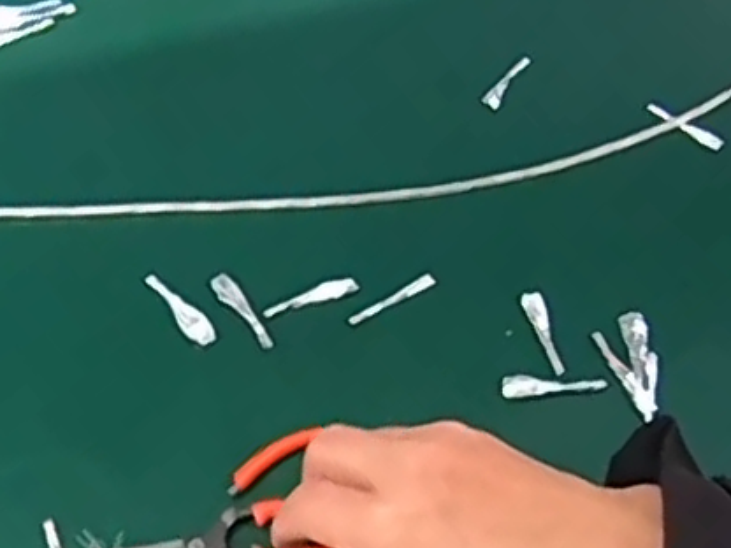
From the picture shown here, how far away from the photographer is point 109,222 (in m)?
0.522

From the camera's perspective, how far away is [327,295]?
49.4 cm

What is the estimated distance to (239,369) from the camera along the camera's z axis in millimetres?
470

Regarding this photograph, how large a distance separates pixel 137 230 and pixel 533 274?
19.2 cm

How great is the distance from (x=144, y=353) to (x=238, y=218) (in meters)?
0.084

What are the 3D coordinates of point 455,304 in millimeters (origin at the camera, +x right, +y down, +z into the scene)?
(44, 14, 491)

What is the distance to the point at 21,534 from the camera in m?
0.426

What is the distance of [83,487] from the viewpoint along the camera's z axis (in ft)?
1.436

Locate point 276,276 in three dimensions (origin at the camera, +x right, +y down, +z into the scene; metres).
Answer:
(-0.040, 0.000, 0.500)

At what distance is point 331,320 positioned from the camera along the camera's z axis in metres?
0.484

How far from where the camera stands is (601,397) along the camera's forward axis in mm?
456

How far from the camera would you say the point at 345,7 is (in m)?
0.614

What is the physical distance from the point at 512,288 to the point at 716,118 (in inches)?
6.68

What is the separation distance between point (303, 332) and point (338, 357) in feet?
0.072

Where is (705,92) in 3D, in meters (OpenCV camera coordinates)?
(0.193, -0.103, 0.572)

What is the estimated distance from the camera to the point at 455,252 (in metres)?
0.505
